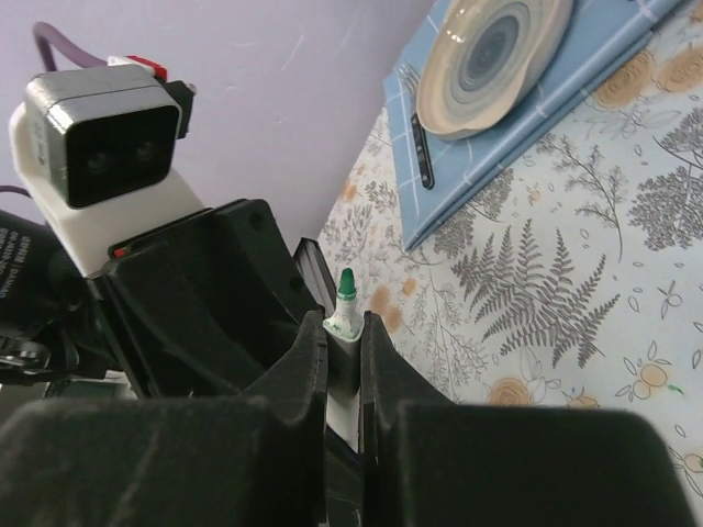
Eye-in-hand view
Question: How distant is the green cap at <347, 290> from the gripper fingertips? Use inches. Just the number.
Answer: 1.4

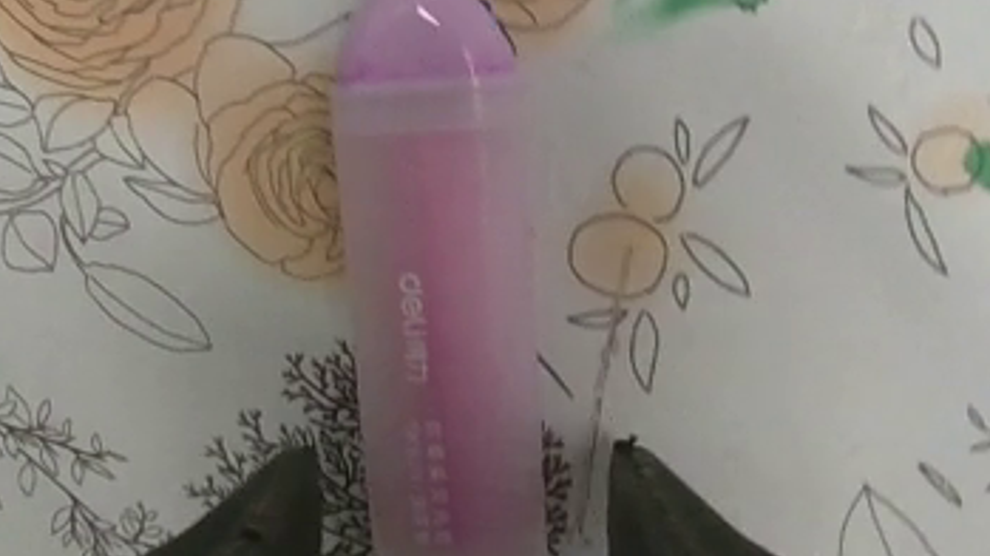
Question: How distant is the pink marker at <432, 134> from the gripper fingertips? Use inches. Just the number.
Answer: 1.8

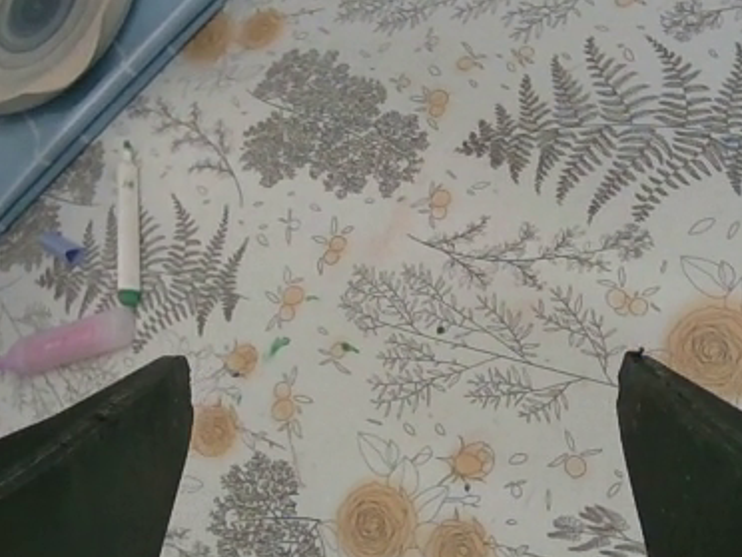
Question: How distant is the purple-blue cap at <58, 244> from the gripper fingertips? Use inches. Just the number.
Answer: 16.0

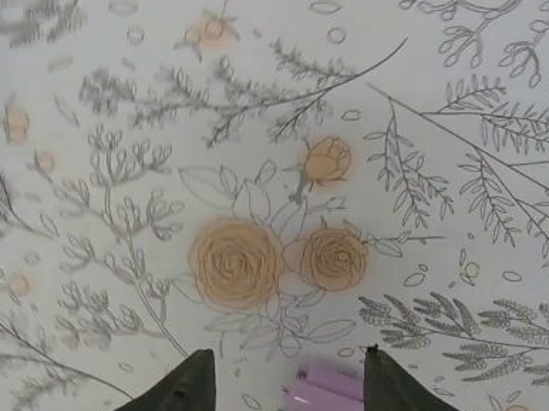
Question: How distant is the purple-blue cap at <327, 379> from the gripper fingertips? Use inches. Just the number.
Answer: 3.7

